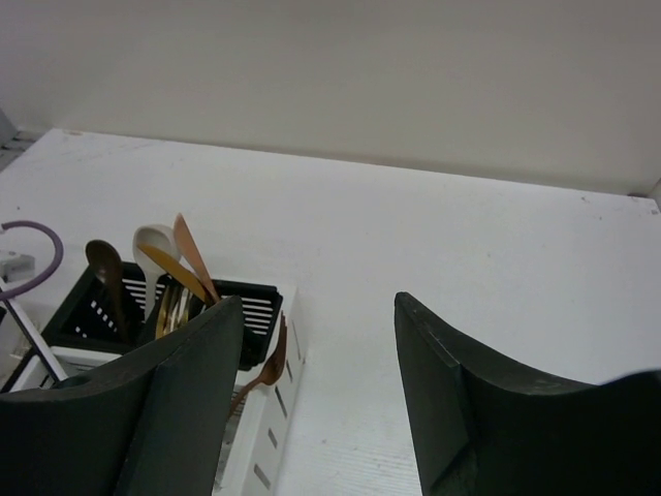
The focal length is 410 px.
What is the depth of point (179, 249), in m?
0.37
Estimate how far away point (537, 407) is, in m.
0.04
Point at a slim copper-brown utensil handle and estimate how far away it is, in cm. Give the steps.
Location: (184, 240)
Edge pixels: (175, 220), (206, 289)
Span in the image = √((206 - 175)² + (289 - 220)²) = 76 px
Physical span ≈ 7.0 cm
Depth = focal length · physical span / span in the image = 410 · 7.0 / 76 = 37.8 cm
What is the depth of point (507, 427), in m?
0.05
